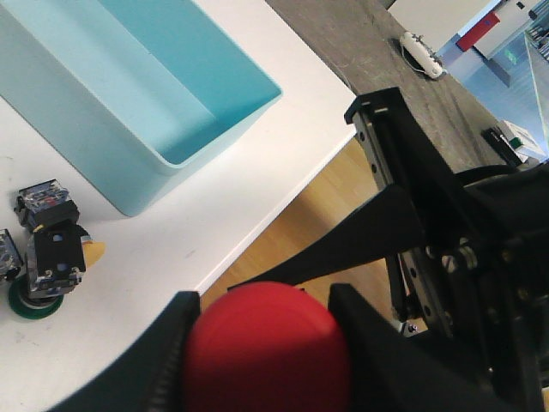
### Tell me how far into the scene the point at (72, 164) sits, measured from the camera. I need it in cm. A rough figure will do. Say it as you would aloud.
thirty-nine centimetres

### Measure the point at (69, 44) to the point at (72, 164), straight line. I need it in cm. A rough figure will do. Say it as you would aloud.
sixteen centimetres

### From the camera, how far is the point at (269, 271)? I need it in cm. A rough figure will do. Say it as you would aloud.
eighteen centimetres

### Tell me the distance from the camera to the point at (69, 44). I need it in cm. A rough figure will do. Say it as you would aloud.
forty-six centimetres

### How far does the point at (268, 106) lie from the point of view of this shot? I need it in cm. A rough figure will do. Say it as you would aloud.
forty-seven centimetres

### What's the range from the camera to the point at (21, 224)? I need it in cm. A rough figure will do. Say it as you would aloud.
thirty-four centimetres

